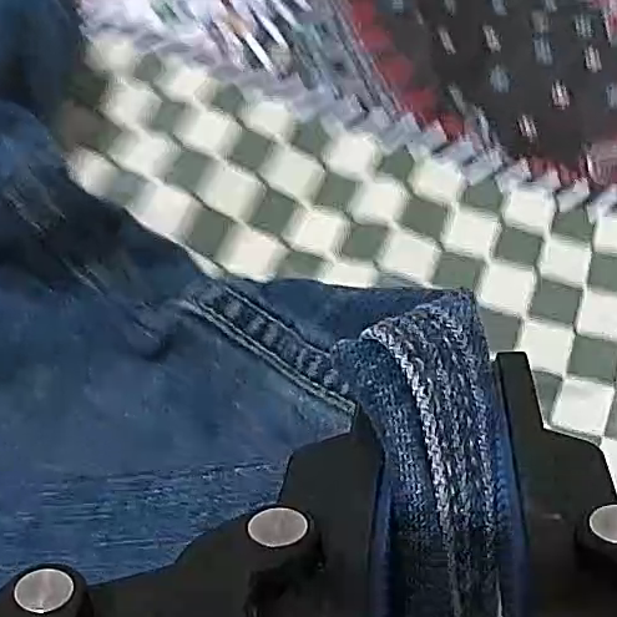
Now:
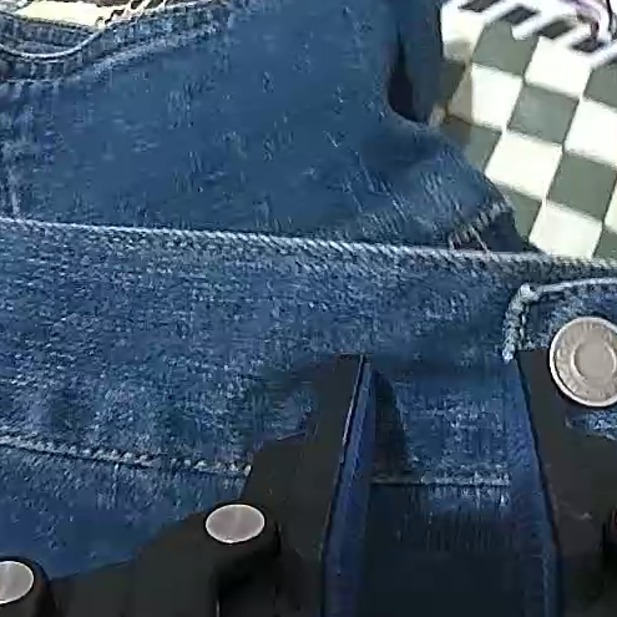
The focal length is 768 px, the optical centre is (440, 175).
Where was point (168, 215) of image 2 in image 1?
out of view
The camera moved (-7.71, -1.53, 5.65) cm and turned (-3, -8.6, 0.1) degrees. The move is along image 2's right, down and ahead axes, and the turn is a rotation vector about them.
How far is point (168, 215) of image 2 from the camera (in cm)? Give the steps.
Match in image 1: out of view, so can't triangulate
Estimated depth ≈ 14.4 cm
